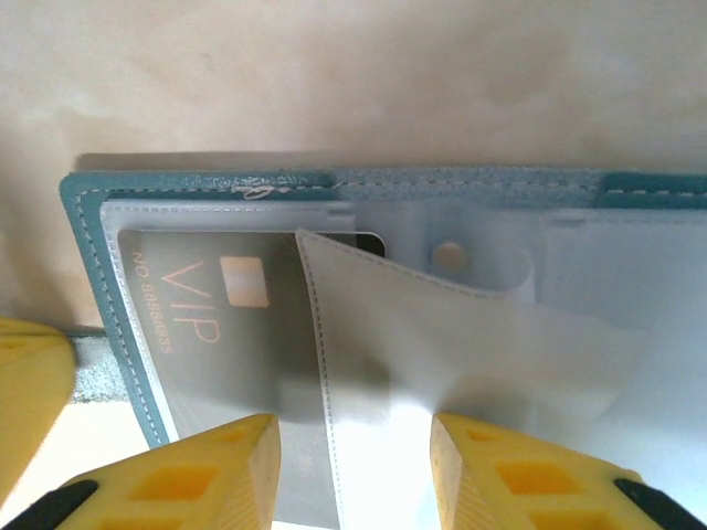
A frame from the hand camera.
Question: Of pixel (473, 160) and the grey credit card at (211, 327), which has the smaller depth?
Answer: pixel (473, 160)

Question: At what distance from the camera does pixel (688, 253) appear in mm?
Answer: 70 millimeters

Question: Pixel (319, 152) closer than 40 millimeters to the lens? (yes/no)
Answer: no

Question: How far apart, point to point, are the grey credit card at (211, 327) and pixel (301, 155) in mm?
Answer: 42 millimeters

